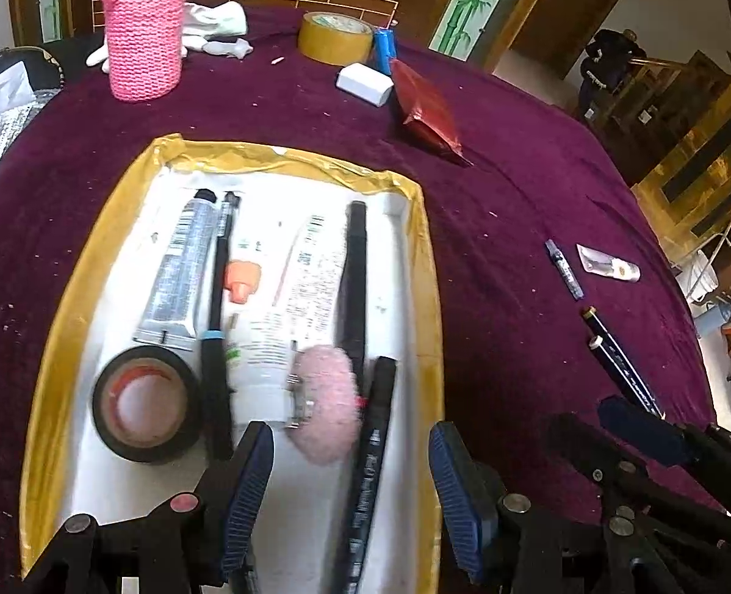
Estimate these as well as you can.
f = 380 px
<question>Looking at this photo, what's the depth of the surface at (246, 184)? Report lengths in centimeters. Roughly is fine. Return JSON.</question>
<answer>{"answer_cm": 24}</answer>
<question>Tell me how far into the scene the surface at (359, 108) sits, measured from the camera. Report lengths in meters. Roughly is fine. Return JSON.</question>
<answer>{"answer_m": 0.38}</answer>
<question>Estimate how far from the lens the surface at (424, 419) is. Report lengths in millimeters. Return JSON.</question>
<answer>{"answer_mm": 181}</answer>
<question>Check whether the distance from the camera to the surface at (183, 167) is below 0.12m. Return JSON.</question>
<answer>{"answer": false}</answer>
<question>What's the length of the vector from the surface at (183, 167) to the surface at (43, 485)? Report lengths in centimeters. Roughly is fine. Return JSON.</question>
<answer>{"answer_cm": 21}</answer>
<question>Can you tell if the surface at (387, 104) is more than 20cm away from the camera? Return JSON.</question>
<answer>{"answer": true}</answer>
